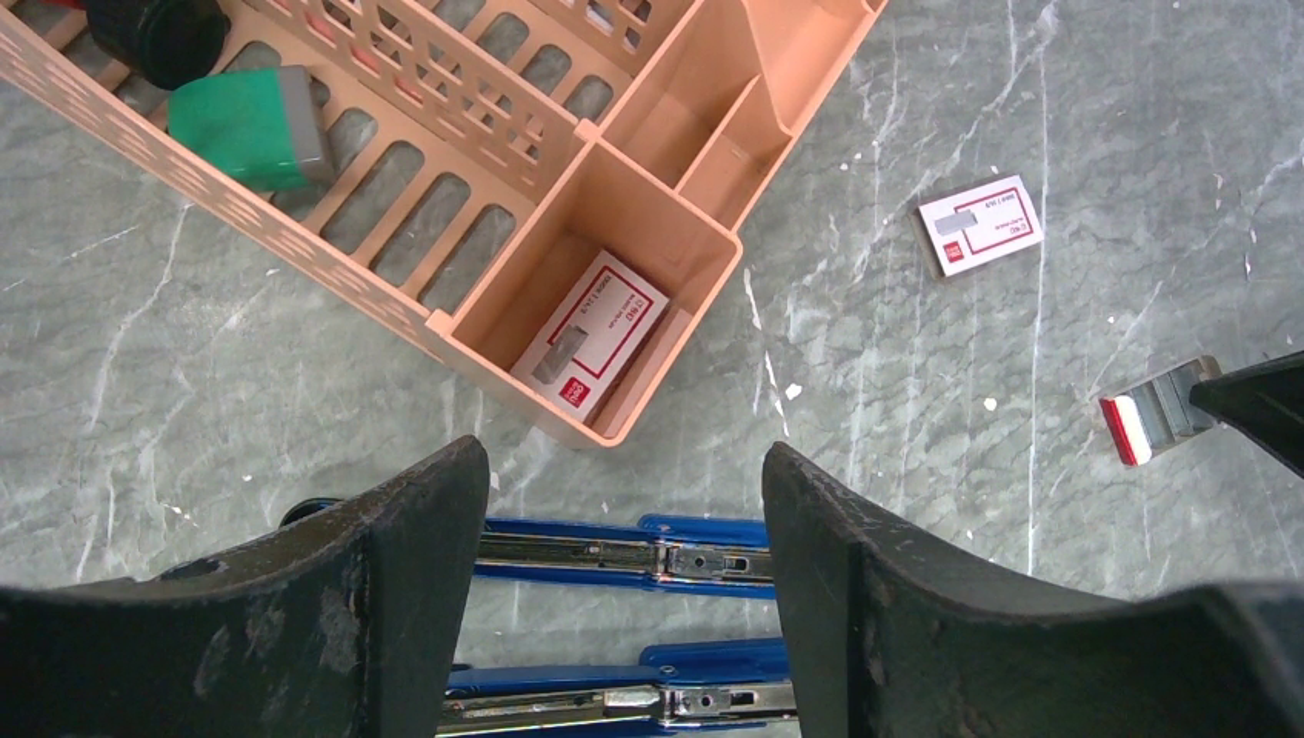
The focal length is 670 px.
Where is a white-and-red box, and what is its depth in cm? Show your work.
Pixel: (605, 319)
Endpoints: (556, 311), (628, 361)
Size in pixels = sqrt((628 - 556)**2 + (361 - 311)**2) = 88 px
Actual size ~ 3.7 cm
Distance = focal length * actual size / size in pixels = 670 * 3.7 / 88 = 28.2 cm
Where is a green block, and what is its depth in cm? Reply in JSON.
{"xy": [242, 114], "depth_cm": 25.2}
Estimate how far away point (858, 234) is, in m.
0.34
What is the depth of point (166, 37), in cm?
24.3
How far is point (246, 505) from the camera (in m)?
0.26
